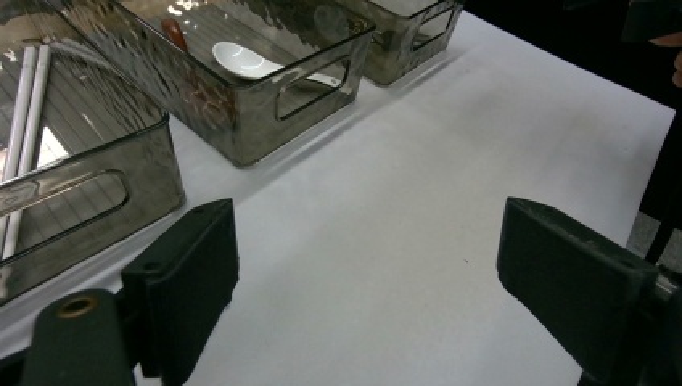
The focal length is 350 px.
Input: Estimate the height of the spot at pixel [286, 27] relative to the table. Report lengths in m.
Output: 0.026
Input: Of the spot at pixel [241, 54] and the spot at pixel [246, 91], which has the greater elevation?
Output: spot at pixel [246, 91]
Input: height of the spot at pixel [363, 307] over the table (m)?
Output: 0.000
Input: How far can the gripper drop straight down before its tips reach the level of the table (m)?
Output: 0.122
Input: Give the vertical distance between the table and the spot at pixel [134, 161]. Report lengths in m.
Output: 0.061
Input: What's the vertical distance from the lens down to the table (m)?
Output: 0.213
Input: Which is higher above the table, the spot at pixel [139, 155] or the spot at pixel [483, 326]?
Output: spot at pixel [139, 155]
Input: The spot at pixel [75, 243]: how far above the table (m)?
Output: 0.022
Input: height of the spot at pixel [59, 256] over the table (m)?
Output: 0.018
